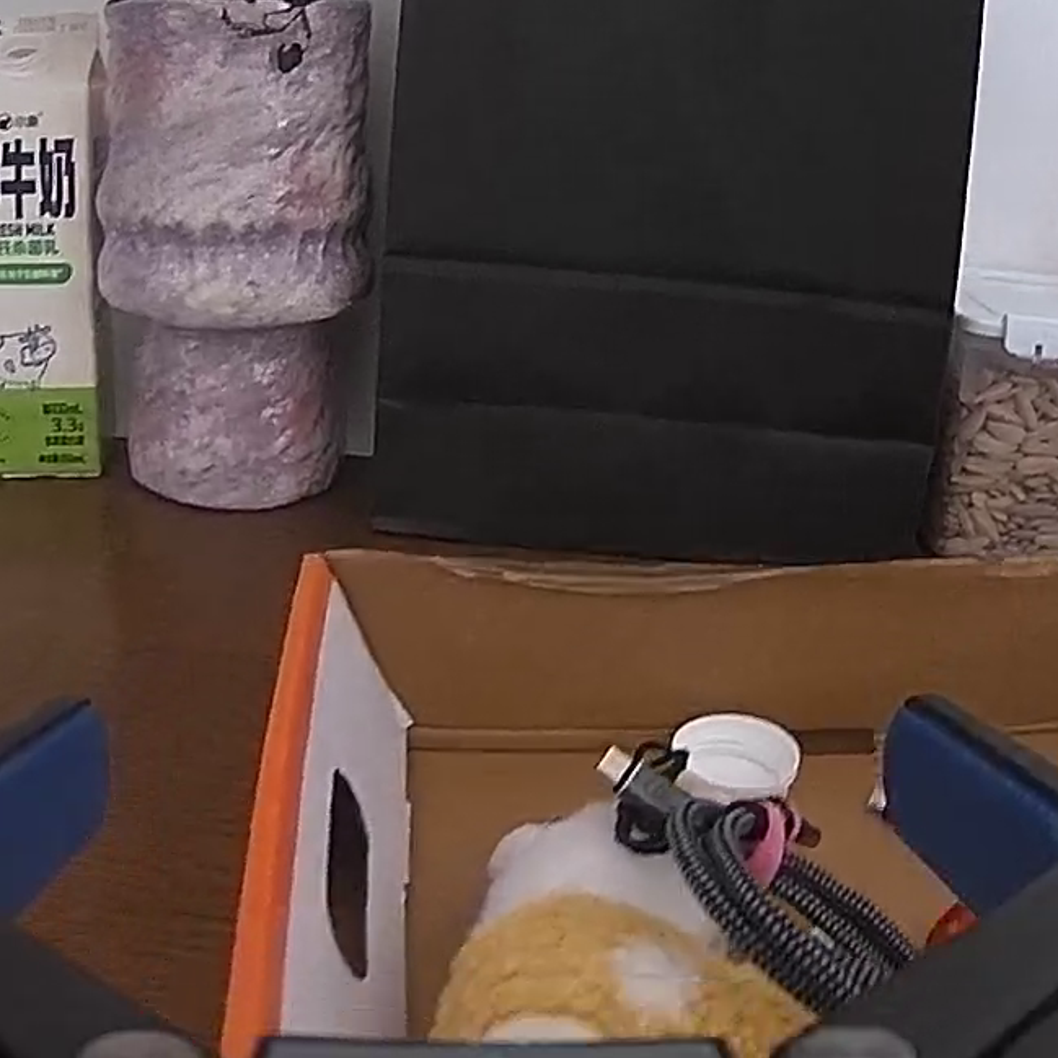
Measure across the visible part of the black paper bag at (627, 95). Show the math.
Actual size ≈ 24.8 cm
Opposite edges: (396, 79), (970, 121)
Size in the image = √((970 - 396)² + (121 - 79)²) = 576 px
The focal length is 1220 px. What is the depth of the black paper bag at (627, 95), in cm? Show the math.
Distance = focal length · actual size / size in the image = 1220 · 24.8 / 576 = 52.5 cm
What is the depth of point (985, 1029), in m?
0.06
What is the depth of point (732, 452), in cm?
53.7
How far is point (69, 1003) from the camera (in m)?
0.06
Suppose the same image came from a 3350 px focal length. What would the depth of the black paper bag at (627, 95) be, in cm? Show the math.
Distance = focal length · actual size / size in the image = 3350 · 24.8 / 576 = 144.2 cm
